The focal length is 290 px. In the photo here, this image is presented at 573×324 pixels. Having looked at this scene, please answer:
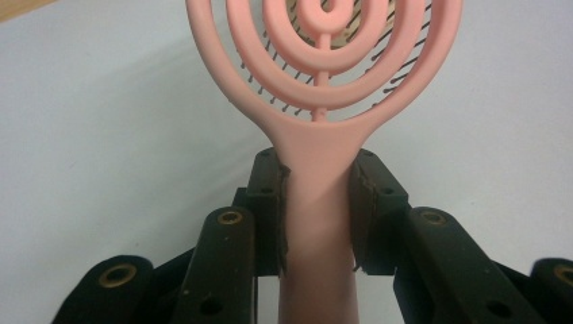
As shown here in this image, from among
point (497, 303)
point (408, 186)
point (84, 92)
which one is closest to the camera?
point (497, 303)

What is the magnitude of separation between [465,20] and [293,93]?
24.6cm

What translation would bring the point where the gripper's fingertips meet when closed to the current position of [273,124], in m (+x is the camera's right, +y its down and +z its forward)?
(-0.014, -0.016, -0.039)

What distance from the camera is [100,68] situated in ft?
0.714

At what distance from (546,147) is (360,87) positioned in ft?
0.676

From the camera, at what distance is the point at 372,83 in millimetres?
72

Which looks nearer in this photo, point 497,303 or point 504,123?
point 497,303

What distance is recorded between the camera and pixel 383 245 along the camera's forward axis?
67 millimetres

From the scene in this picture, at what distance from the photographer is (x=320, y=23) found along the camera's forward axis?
73 mm

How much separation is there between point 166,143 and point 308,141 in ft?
0.486

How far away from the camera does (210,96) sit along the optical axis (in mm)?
210

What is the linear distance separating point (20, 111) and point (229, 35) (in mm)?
157

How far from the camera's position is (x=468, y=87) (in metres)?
0.217

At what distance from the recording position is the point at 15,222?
174 millimetres

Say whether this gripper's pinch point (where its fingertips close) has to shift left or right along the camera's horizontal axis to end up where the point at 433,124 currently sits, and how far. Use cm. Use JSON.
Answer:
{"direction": "right", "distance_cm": 9.3}

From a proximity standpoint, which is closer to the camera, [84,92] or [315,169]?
[315,169]

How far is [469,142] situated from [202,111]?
186 millimetres

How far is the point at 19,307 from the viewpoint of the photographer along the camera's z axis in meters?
0.157

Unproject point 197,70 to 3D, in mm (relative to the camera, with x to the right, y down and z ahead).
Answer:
(-65, -68, 218)

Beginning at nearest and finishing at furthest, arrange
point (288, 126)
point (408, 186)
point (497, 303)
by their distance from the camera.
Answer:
point (497, 303) → point (288, 126) → point (408, 186)

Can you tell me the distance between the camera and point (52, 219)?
17.5 centimetres

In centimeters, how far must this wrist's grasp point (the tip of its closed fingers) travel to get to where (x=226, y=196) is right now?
8.6

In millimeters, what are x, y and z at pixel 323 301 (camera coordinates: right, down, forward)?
(10, 36, 75)

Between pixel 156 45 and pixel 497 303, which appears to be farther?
pixel 156 45

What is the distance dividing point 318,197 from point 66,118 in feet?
0.679

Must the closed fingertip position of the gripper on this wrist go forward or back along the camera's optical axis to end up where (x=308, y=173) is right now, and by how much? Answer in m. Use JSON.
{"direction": "back", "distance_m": 0.037}

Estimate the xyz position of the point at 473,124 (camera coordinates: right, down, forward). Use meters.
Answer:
(0.133, -0.026, 0.205)
